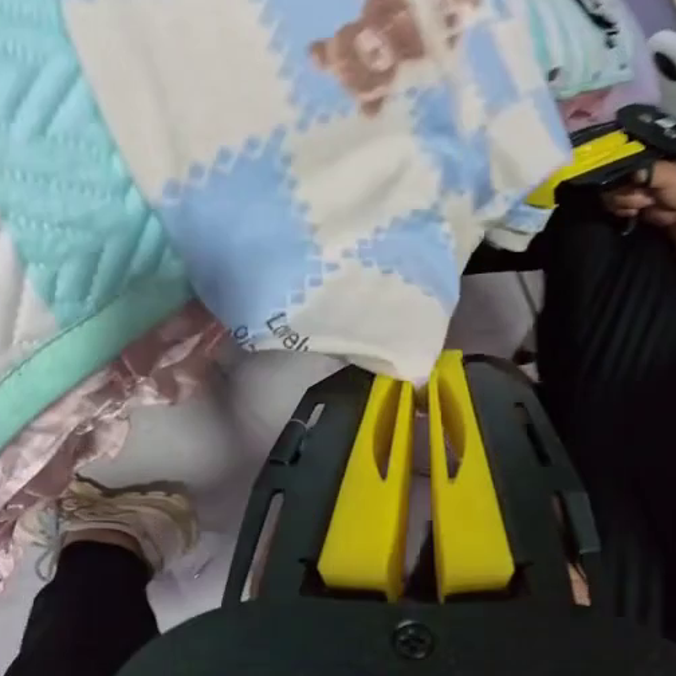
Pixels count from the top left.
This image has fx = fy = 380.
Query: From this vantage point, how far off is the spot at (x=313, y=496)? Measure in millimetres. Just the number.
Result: 76
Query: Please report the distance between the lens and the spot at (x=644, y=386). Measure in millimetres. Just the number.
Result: 246
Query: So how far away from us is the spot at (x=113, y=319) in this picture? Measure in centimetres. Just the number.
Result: 10.4
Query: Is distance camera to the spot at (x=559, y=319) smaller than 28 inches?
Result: yes
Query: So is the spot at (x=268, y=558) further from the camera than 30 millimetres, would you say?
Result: yes
